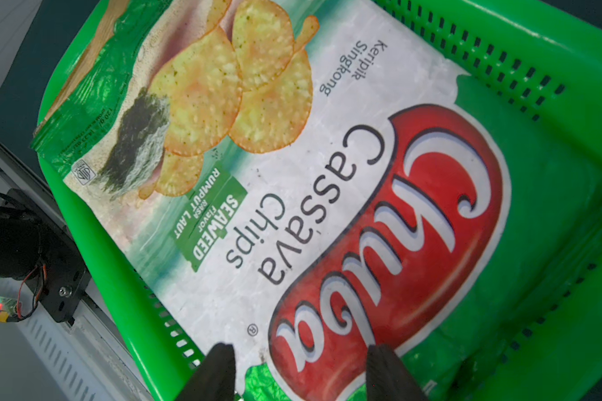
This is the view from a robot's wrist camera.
To bring the green-white seaweed Cassava Chips bag seen at (x=334, y=202) to the basket seen at (x=572, y=77), is the motion to the right or to the left in the image?
right

From what you can see on screen, is the basket seen at (x=572, y=77) up or down from the green-white seaweed Cassava Chips bag seen at (x=334, y=202)?
up

